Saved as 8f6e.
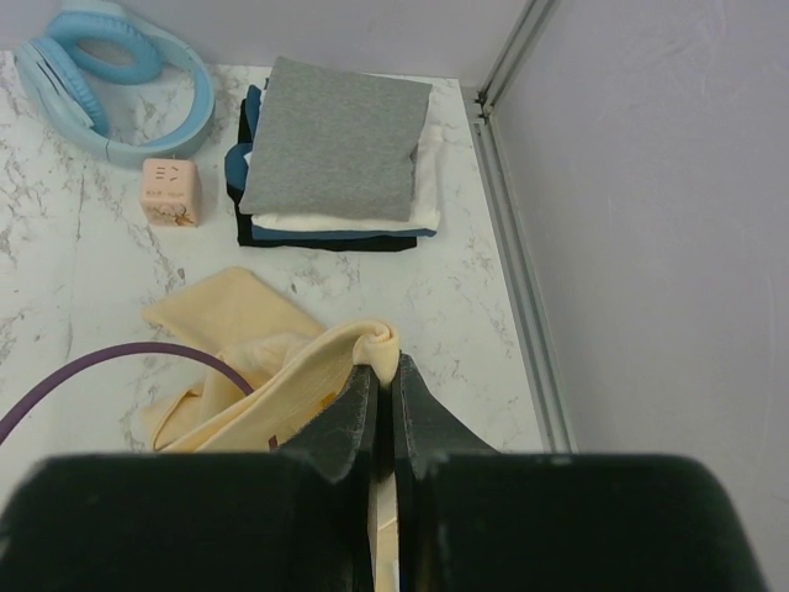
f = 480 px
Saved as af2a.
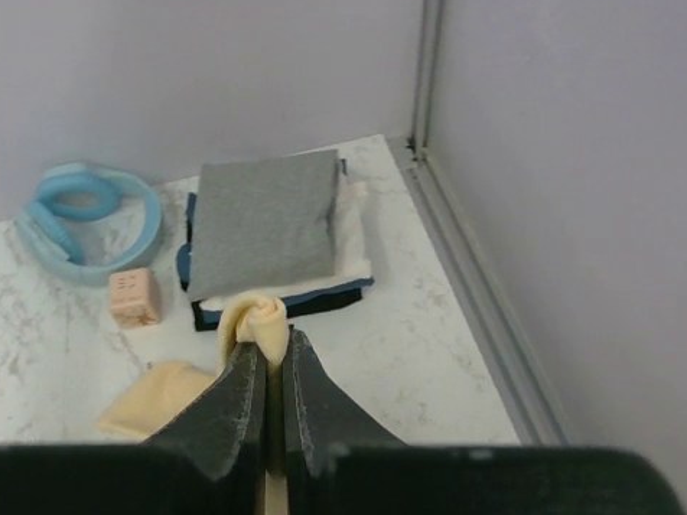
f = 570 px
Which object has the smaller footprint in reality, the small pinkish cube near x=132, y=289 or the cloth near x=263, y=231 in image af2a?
small pinkish cube
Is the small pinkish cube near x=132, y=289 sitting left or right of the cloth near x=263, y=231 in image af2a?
left
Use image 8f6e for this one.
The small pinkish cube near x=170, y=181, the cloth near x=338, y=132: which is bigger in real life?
cloth
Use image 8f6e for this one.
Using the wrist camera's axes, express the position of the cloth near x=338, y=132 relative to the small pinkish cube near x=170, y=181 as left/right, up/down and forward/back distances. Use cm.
18.4 to the right, 5.8 up, 1.4 forward
